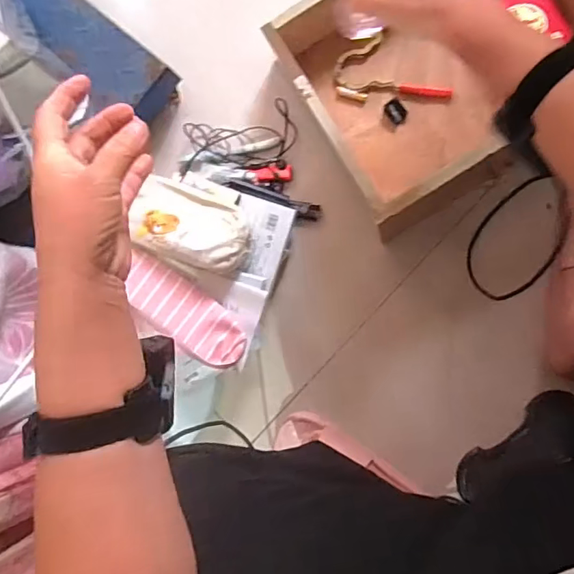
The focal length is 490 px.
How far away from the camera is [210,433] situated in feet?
2.401

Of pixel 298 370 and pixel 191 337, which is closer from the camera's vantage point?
pixel 191 337

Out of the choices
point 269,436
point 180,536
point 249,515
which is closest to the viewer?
point 180,536

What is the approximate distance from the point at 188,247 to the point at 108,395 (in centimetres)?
30.0

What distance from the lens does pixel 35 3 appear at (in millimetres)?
661

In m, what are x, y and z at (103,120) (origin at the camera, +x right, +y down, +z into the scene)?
(-0.133, -0.123, 0.375)

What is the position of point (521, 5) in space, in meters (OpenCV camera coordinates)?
(0.305, -0.368, 0.593)

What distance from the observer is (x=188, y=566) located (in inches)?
13.68

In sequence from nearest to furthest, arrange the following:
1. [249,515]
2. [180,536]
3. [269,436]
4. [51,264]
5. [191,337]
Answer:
[51,264], [180,536], [249,515], [191,337], [269,436]

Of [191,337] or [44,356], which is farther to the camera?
[191,337]

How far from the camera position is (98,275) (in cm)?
31.8

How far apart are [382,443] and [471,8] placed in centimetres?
58.6

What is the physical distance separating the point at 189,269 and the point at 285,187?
0.589 ft

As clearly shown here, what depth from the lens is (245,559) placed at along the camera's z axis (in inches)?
16.65

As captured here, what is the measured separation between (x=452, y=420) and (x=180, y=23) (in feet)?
2.350

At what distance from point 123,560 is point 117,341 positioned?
128 mm

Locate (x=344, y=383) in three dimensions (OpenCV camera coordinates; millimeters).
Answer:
(87, 140, 727)

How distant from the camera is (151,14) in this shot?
2.422ft

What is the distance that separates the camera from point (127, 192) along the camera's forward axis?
1.290 feet

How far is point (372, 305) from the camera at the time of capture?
709 mm

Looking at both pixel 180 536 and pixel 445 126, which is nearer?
pixel 180 536

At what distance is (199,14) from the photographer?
2.432 ft

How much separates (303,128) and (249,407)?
403 mm
